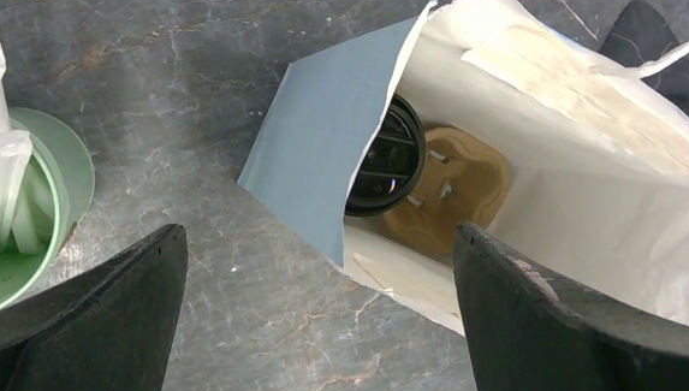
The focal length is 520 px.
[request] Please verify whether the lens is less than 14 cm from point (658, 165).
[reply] No.
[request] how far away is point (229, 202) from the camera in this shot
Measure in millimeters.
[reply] 430 mm.
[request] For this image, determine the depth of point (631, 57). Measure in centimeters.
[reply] 54.7 cm.
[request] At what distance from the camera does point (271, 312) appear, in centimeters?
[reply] 45.6 cm.
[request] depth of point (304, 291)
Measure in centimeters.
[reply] 46.4 cm.
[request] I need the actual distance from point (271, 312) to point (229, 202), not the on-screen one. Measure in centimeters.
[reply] 10.4 cm.
